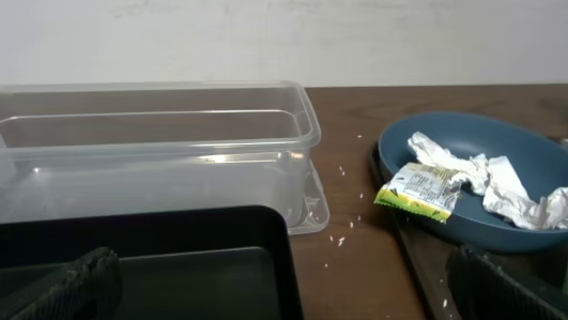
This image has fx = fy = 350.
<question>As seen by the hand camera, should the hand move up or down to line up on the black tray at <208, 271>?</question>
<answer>down</answer>
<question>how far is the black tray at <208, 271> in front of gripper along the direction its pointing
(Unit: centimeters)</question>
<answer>13.7 cm</answer>
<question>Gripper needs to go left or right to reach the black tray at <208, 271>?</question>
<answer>left</answer>
